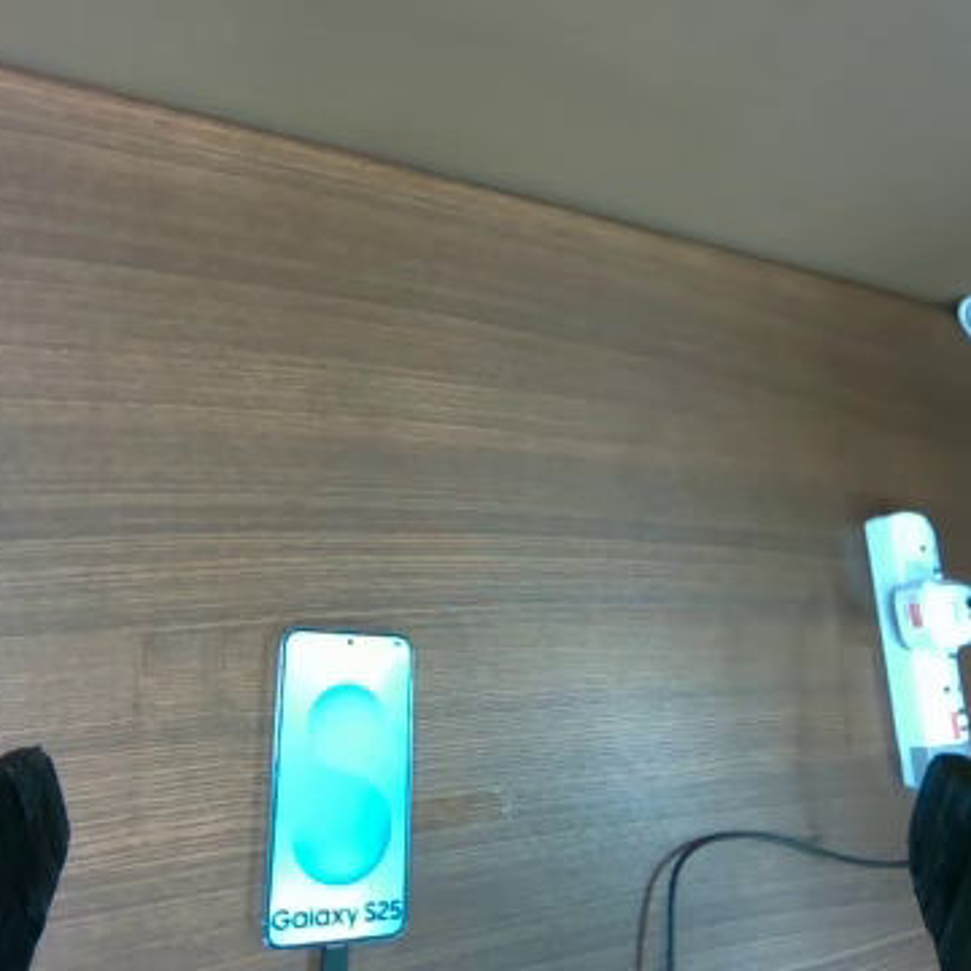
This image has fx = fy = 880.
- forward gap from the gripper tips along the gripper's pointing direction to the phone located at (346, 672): 11 inches.
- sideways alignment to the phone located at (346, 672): Left by 3 inches.
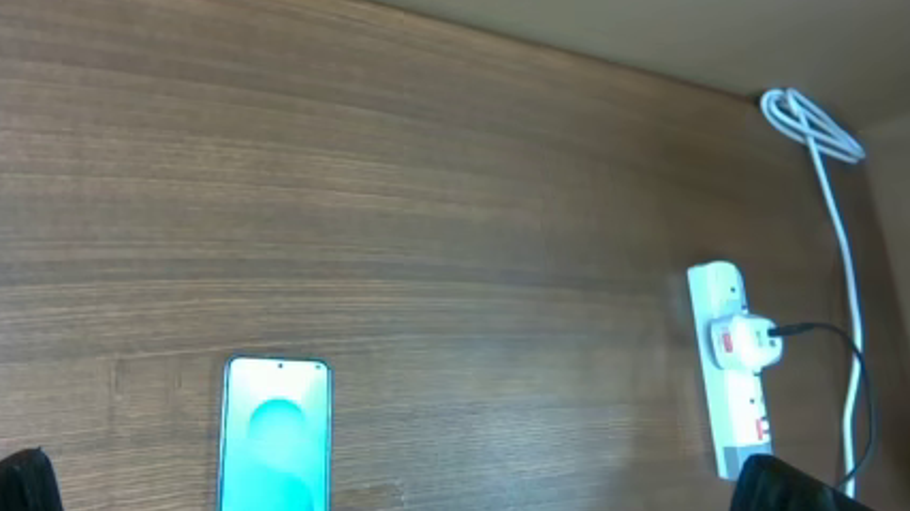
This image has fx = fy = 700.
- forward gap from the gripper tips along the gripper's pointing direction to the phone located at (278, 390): 11 inches.
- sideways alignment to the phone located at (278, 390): Left by 3 inches.
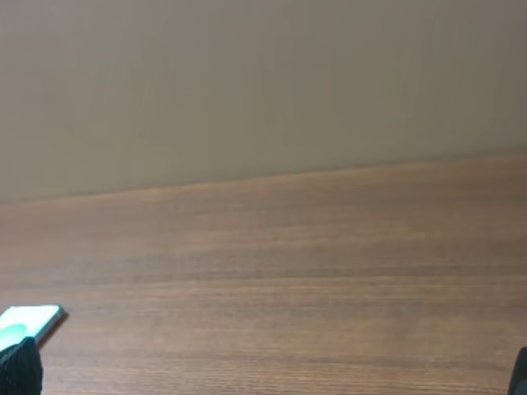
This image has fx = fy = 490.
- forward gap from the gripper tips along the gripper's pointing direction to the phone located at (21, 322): 12 inches.
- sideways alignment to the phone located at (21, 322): Left by 10 inches.
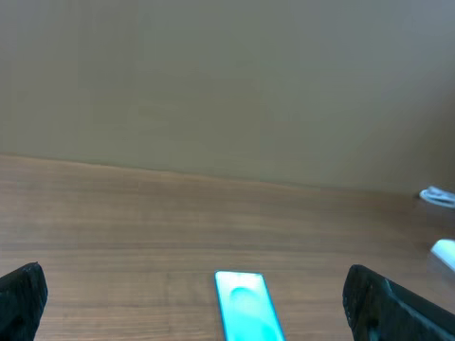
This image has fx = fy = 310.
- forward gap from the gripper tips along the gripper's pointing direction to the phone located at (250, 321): 7 inches.
